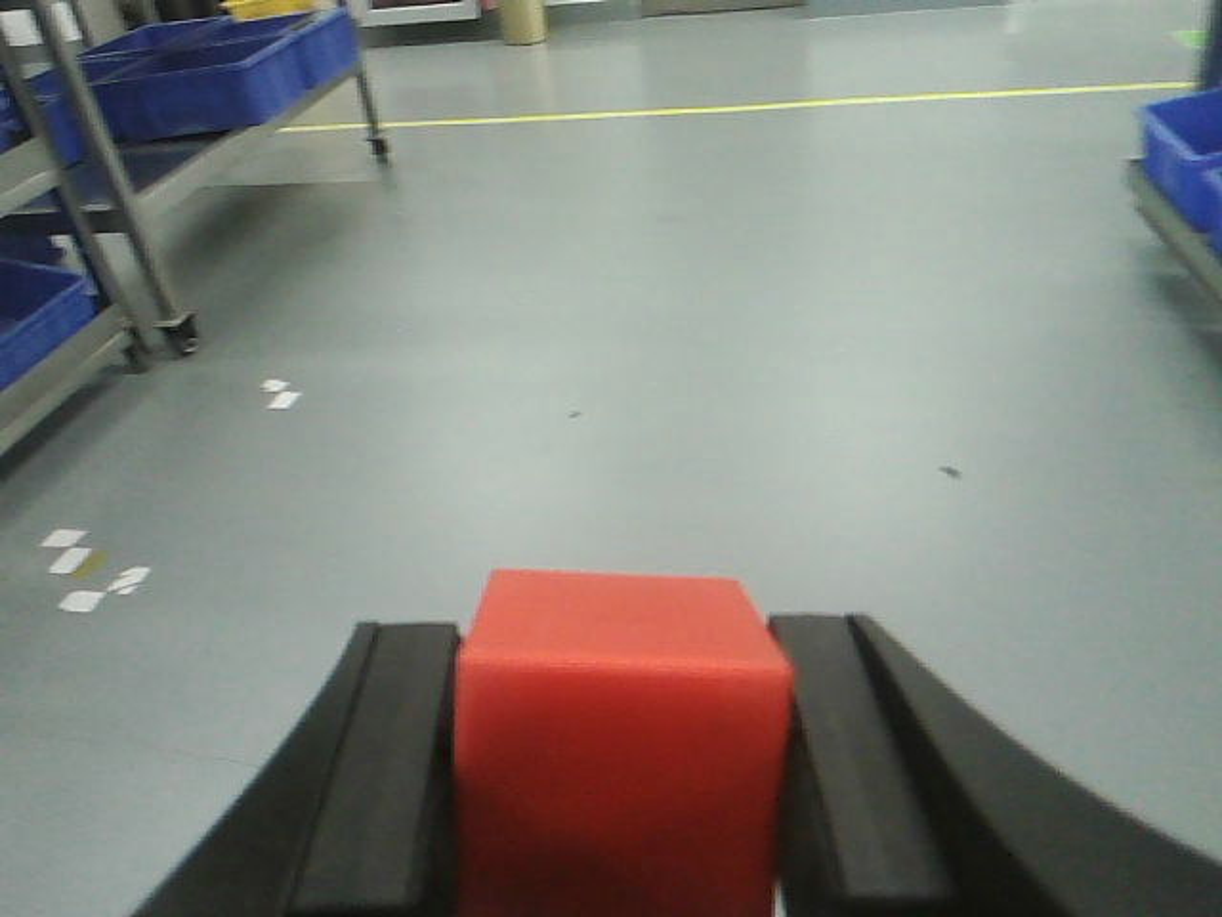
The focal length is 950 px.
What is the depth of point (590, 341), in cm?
216.8
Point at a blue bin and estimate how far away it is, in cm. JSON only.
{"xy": [44, 323], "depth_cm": 203.8}
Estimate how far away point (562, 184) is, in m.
3.079
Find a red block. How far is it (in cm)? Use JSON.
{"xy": [621, 717], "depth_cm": 9.7}
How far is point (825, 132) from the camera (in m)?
3.190
